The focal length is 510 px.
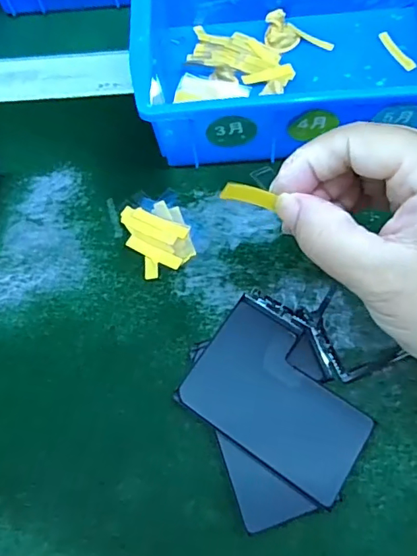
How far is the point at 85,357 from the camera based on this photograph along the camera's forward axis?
10.98 inches

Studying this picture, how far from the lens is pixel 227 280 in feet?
0.95

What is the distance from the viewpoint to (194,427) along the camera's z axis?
261 millimetres

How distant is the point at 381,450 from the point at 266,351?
0.07 metres

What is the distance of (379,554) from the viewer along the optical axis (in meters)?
0.23

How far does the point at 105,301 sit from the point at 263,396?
102 millimetres

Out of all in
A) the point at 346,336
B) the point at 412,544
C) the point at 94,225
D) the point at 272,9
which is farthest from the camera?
the point at 272,9

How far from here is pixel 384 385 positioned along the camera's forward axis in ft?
0.86

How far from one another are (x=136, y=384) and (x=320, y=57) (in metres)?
0.25

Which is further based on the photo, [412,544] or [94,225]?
[94,225]

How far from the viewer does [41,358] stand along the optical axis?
0.28 m

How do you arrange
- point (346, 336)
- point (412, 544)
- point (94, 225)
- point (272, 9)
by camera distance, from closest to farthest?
point (412, 544) < point (346, 336) < point (94, 225) < point (272, 9)

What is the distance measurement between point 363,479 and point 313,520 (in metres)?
0.03

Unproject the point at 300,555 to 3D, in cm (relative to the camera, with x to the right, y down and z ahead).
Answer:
(4.2, 12.5, 23.8)

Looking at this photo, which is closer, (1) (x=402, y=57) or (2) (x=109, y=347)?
(2) (x=109, y=347)

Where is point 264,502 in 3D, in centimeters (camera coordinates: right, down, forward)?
(2.6, 10.2, 23.9)

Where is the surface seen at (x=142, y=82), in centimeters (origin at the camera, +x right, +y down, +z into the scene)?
(-3.6, -10.7, 27.0)

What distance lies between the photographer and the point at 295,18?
1.150 ft

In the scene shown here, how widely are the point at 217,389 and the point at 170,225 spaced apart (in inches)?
3.95

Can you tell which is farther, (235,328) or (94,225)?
(94,225)

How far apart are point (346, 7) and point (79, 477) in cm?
34.4

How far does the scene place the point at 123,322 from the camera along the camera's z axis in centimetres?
28.4

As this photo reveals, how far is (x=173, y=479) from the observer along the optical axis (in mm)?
251
